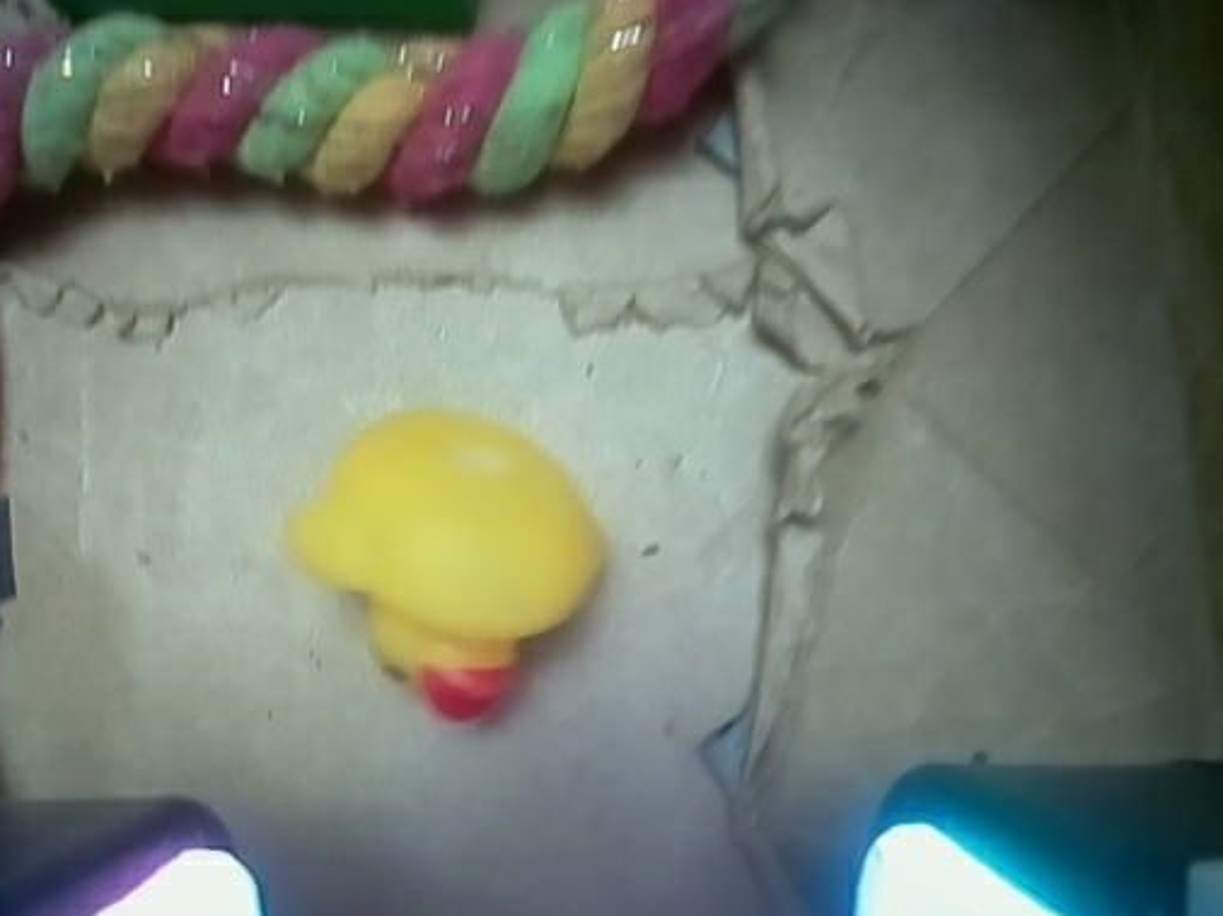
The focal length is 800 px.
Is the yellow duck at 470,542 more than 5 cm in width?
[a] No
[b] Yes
[a] No
